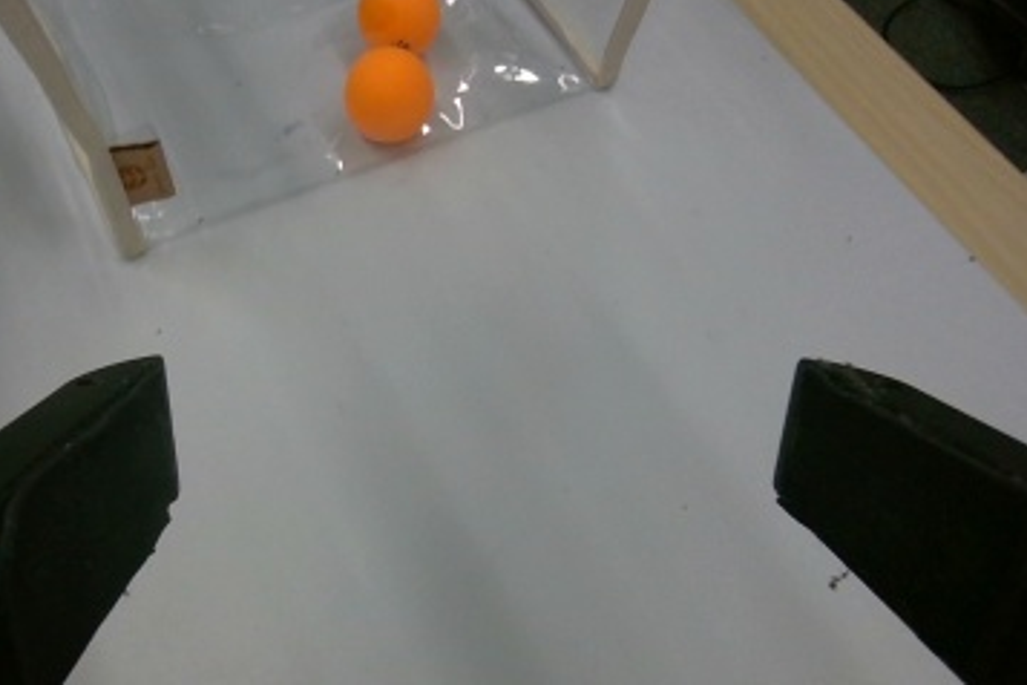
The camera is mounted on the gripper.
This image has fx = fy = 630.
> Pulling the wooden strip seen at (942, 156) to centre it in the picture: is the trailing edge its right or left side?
right
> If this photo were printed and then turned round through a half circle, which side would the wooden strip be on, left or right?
left
